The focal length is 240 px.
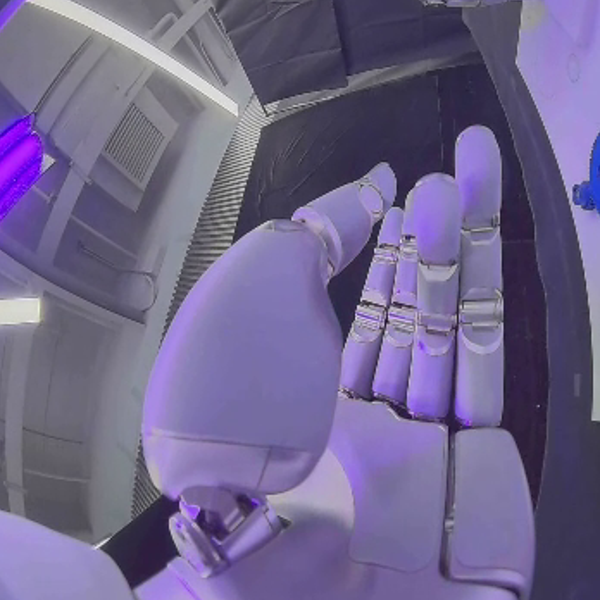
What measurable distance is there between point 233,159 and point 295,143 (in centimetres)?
54.0

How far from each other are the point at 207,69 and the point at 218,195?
1546 mm

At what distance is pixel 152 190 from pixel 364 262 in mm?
1745

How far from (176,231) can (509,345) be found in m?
1.790

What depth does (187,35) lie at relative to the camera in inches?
61.09

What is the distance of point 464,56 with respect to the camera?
68.2 centimetres

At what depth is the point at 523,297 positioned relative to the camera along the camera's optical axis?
478 mm

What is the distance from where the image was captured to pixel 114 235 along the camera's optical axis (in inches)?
56.34

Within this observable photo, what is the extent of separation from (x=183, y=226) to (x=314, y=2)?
1.317m

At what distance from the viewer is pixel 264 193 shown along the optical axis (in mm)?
1141

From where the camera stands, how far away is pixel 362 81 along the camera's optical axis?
1000 mm

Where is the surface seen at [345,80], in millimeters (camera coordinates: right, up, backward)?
(227, 935, -1009)

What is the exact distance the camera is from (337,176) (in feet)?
3.011

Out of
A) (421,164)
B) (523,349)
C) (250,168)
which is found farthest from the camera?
(250,168)

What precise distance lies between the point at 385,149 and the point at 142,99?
6.009 feet

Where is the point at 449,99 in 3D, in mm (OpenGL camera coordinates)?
(623, 670, -708)

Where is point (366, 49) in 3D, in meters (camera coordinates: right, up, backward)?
(0.310, 0.991, -0.857)

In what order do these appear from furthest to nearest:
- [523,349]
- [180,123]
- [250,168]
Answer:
1. [180,123]
2. [250,168]
3. [523,349]

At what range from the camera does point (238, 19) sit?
80.8cm

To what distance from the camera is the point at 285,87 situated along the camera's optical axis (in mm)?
1129

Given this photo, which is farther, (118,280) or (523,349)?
(118,280)

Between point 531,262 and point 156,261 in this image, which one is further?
point 156,261

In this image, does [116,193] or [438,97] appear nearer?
[438,97]
